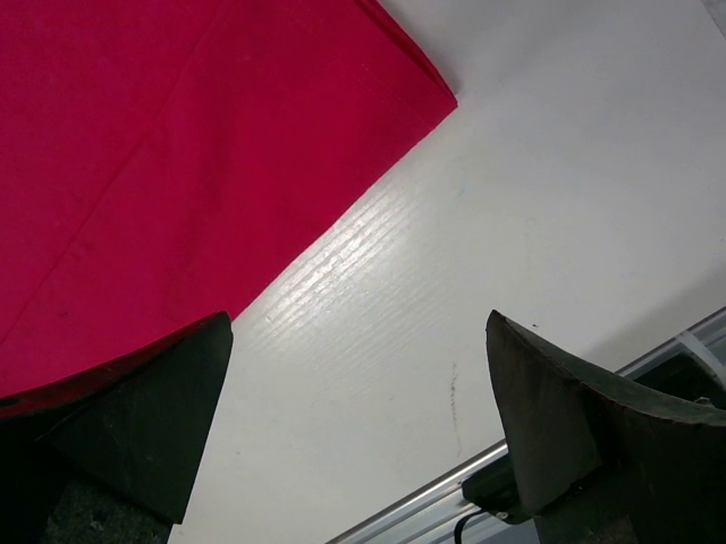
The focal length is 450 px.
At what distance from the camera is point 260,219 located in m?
0.247

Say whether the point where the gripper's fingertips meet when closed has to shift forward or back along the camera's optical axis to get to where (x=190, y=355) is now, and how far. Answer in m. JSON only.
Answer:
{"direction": "back", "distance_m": 0.032}

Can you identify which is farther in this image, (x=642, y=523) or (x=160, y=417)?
(x=160, y=417)

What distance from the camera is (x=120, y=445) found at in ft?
0.283

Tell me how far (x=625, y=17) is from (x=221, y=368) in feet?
0.716

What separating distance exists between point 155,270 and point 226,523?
0.908 feet

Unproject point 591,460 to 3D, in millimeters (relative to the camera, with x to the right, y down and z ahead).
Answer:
(38, 33, 77)

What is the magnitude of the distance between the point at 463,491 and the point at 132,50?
1.234 feet

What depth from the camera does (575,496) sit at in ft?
0.274

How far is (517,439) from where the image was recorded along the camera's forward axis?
11.7 centimetres

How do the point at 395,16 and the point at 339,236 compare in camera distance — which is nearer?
the point at 395,16

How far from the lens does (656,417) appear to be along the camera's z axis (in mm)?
65

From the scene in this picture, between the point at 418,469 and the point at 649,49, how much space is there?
0.321 meters

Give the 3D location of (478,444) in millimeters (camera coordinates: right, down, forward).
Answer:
(82, 136, 343)

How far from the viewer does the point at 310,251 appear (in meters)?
0.257

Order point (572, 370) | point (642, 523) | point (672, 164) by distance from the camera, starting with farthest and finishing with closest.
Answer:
point (672, 164)
point (572, 370)
point (642, 523)

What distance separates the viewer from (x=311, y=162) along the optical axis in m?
0.229

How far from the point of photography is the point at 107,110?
0.717 ft

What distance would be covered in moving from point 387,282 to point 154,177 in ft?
0.461

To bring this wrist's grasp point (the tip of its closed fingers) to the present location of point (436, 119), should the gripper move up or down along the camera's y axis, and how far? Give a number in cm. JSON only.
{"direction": "up", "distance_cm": 9.0}

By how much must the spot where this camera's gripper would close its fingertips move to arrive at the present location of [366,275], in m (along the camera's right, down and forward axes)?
(0.002, -0.015, 0.116)

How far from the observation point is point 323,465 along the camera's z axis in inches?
14.25

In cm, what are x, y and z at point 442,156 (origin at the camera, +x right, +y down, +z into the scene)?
(3.6, -5.7, 22.6)

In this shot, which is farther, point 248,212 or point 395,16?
point 248,212

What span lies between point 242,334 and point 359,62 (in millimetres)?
182

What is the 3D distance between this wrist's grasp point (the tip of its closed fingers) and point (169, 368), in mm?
61

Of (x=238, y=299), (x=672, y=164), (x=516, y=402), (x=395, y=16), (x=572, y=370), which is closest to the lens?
(x=572, y=370)
